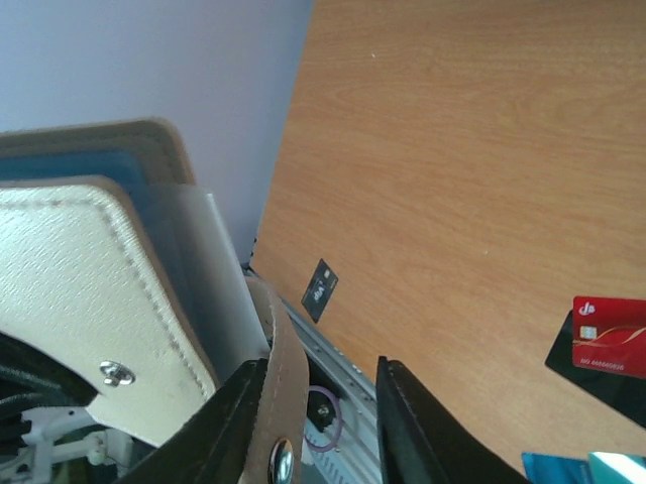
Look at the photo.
Please compute the straight-line distance between pixel 358,424 and pixel 231,69. [millimeters] 613 mm
Depth-wise, pixel 644,348 or pixel 480,34: which comes first? pixel 644,348
Give an estimate of the distance between pixel 480,34 and pixel 299,331. [millimeters] 460 mm
So how far away from us is pixel 489,119 in this picture in millimeters? 388 mm
Which is at less depth: pixel 358,424 or pixel 231,69? pixel 358,424
